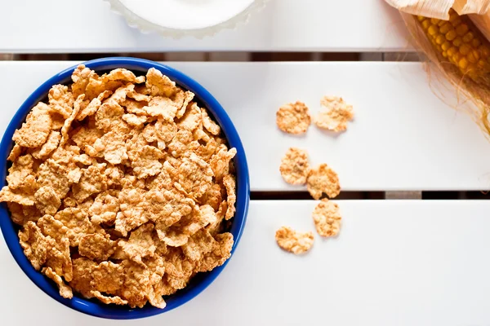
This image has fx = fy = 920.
> What's the corn flake cereal at pixel x=334, y=114's width?
about 2.4 cm
> What would a ruler say the single corn flake at pixel x=230, y=196 is, lengthwise?
about 2.5 cm
> Could you tell me how far apart the corn flake cereal at pixel x=334, y=114 and the golden cereal flake at pixel x=71, y=119 really are?
about 16.9 cm
